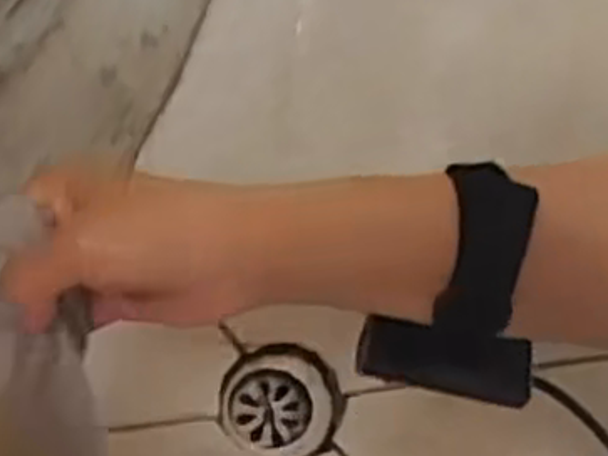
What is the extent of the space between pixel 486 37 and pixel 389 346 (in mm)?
495

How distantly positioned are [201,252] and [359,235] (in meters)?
0.06

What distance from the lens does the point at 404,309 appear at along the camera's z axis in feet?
1.45

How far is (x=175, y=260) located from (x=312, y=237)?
0.171 ft

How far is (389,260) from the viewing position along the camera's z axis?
42.5 cm

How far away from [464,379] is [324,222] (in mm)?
95

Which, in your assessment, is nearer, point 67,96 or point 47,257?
point 47,257

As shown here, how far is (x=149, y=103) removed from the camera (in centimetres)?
80.1

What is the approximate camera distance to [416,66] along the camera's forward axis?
35.55 inches

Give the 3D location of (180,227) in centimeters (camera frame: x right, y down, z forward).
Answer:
(-4.5, 0.0, 41.0)

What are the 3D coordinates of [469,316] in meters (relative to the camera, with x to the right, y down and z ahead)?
(0.064, 0.034, 0.444)

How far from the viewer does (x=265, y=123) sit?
2.870 feet

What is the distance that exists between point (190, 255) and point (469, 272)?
0.341 feet

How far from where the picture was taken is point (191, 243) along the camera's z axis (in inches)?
16.22

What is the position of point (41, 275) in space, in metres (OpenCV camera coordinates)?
(-0.095, 0.017, 0.400)

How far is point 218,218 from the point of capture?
0.41 m

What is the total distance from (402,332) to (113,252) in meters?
0.12

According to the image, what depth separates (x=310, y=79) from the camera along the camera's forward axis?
888 mm

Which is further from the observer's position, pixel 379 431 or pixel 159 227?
pixel 379 431

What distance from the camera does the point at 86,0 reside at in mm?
670

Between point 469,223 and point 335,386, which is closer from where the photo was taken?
point 469,223
